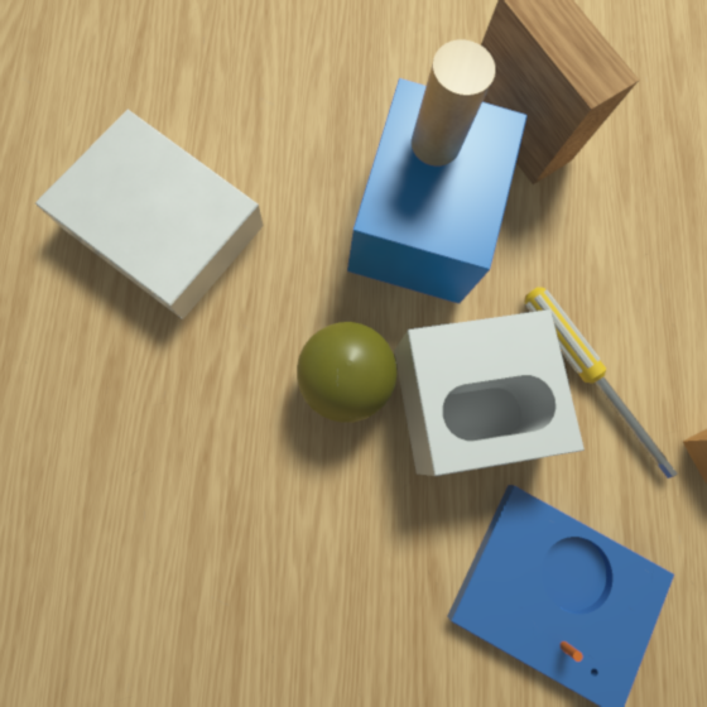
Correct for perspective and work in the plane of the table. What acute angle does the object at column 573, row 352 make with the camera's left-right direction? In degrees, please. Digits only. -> 55
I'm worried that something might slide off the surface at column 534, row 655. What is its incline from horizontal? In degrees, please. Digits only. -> 0
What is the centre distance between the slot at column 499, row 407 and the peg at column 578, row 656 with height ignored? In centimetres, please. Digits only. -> 14
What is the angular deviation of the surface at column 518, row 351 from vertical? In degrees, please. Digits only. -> 90
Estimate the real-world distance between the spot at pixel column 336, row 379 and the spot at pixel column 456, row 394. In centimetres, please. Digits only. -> 9
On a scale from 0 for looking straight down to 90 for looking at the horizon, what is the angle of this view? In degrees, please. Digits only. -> 12
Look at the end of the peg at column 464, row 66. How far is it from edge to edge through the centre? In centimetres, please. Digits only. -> 3
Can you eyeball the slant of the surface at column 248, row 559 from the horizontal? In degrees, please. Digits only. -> 0
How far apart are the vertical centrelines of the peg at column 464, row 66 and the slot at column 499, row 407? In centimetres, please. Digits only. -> 15
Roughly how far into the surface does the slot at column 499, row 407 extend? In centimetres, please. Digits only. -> 5
